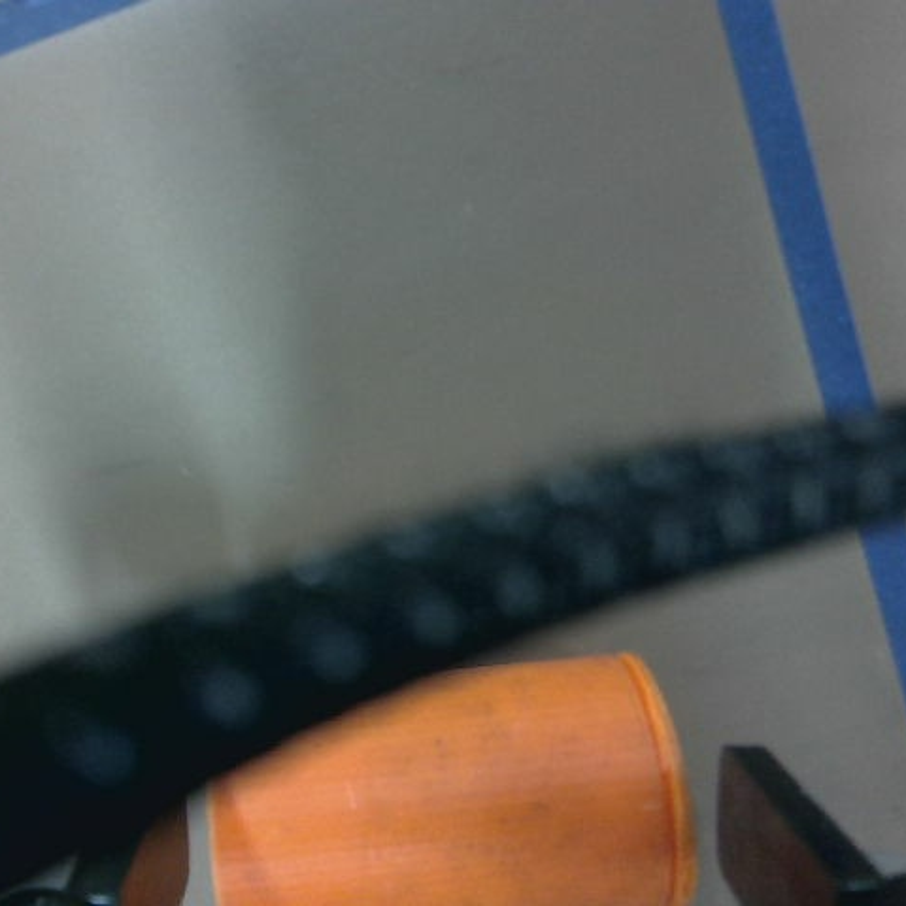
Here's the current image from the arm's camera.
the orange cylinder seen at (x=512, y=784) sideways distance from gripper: Right: 1.0 centimetres.
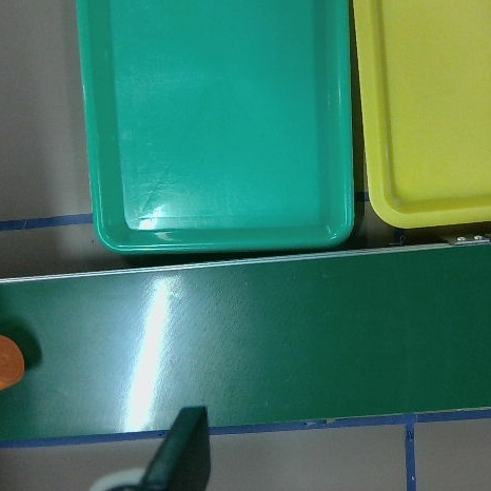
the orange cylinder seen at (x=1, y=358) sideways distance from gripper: Left: 29.0 centimetres.
